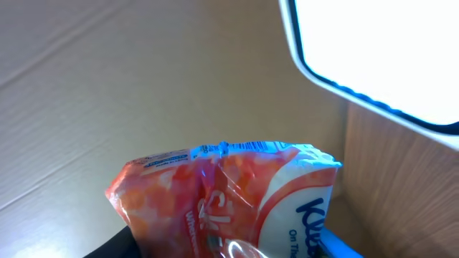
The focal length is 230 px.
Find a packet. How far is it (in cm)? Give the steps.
Position in the image: (203, 198)
Endpoints: (110, 200), (329, 198)
Size in the image = √((329 − 110)² + (200 − 198)²) = 219 px
Real size ≈ 6.3 cm
Distance from the camera = focal length × real size / size in the image = 230 × 6.3 / 219 = 6.6 cm
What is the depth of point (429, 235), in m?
0.327
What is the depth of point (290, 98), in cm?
29.1
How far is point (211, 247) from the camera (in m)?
0.073
